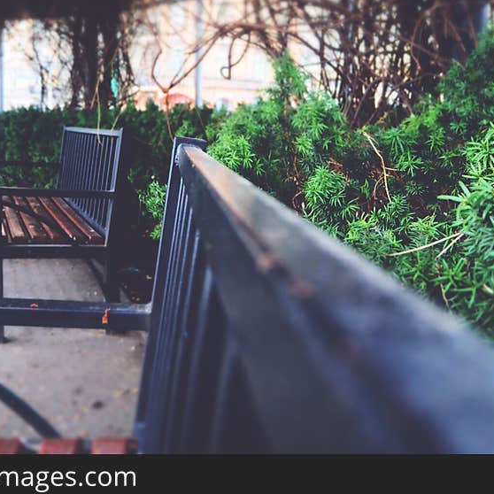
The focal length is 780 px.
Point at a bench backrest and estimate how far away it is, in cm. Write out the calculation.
Position in the image: (91, 170)
Opposite edges: (88, 128), (99, 233)
Size in pixels = sqrt((99 - 88)^2 + (233 - 128)^2) = 106 px
True size ≈ 46.3 cm
Depth = focal length * true size / size in pixels = 780 * 46.3 / 106 = 340.7 cm
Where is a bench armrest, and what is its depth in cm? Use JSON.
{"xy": [43, 192], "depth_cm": 291.3}
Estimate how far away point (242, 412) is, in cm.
120.0
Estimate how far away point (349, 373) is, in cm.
100.8
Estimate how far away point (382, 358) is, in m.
1.004
